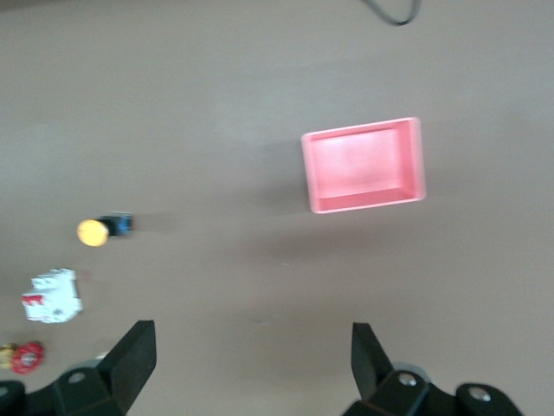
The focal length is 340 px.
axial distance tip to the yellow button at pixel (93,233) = 12 inches
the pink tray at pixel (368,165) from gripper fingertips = 15 inches
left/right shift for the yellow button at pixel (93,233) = left: 10 inches
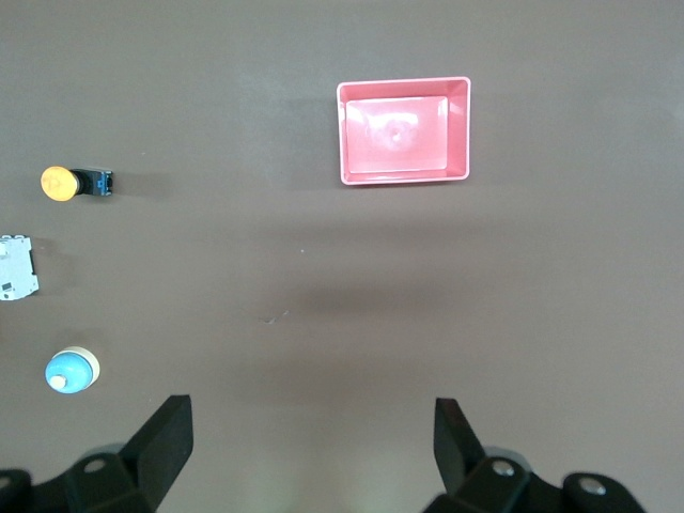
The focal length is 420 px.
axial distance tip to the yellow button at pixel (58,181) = 12 inches
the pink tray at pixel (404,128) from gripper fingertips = 17 inches
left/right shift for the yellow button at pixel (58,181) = left: 12 inches
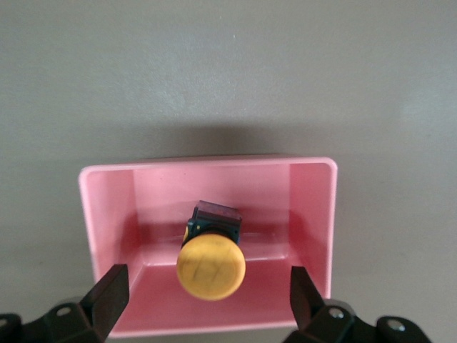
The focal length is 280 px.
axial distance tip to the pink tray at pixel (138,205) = 3 inches
